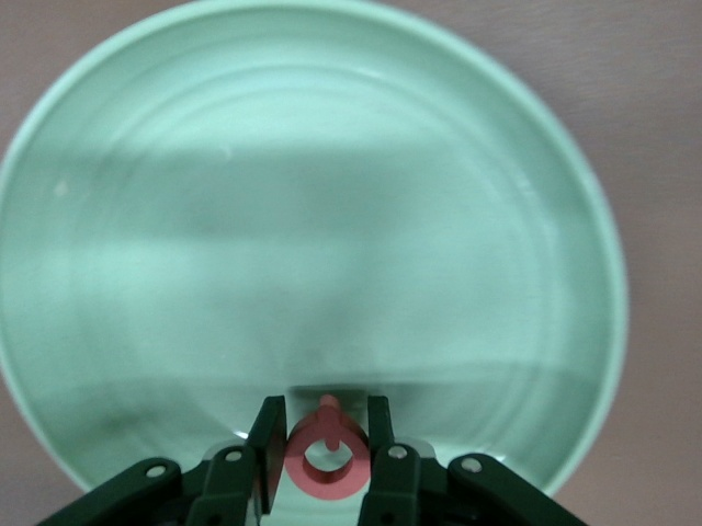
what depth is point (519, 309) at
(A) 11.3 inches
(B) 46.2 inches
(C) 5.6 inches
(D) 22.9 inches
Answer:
C
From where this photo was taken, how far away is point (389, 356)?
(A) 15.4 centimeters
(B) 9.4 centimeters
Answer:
A
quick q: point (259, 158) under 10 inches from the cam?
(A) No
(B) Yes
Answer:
B
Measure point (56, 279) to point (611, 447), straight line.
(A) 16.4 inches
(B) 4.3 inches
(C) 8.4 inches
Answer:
C
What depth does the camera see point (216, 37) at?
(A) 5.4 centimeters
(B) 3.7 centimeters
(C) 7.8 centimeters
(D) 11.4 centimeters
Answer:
D
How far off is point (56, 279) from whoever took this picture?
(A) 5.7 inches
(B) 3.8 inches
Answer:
A
